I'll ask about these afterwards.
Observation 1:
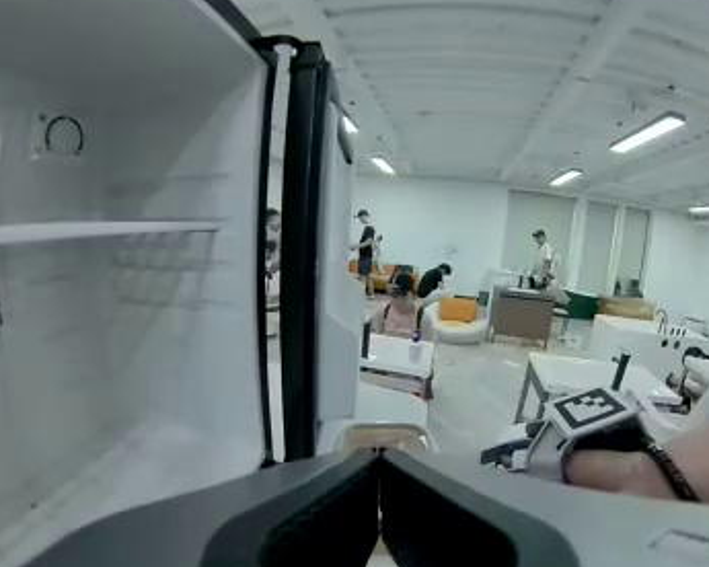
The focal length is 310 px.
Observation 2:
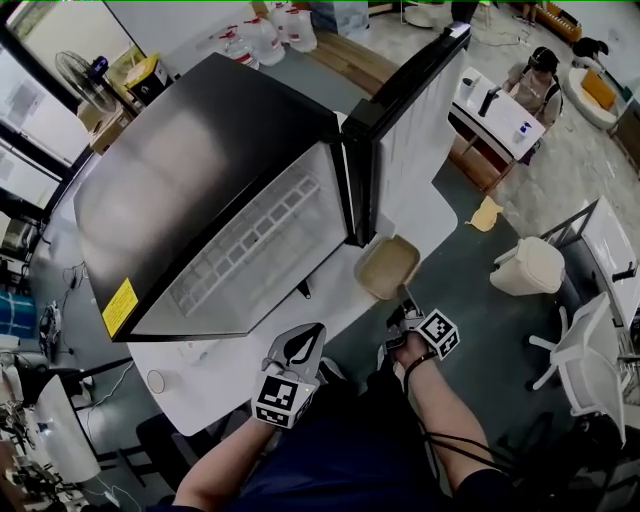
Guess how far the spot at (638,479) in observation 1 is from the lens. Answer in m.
0.14
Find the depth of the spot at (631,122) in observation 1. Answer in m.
2.36
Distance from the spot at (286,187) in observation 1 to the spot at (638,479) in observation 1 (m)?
0.37
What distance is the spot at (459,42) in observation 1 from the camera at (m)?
2.00
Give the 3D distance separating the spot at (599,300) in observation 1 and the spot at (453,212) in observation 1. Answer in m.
2.47
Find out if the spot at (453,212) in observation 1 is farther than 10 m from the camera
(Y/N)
N.
